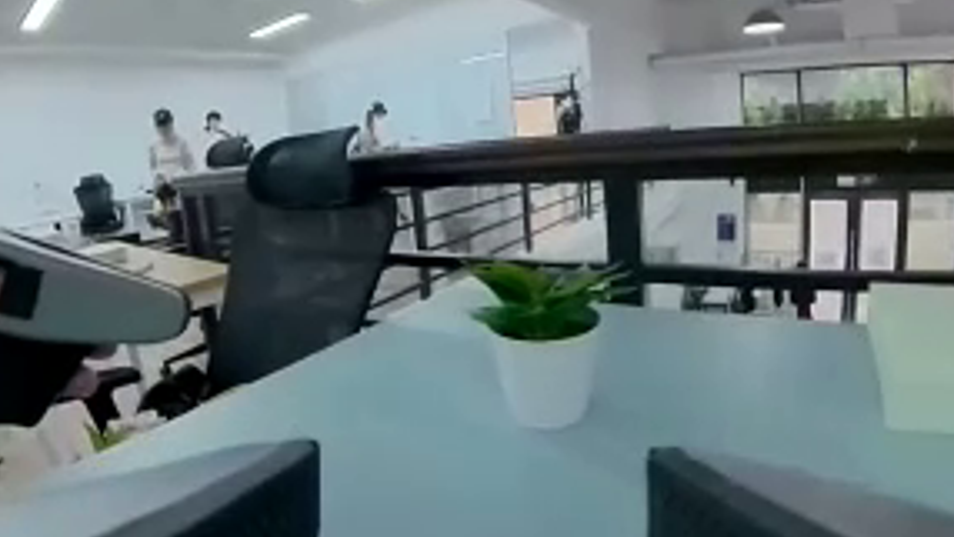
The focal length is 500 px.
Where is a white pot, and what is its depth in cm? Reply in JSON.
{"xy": [548, 381], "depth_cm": 42.9}
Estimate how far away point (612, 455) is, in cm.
40.2
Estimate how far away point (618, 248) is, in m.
0.829
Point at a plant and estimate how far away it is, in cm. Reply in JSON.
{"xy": [542, 305], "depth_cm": 44.6}
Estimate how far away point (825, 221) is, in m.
6.509
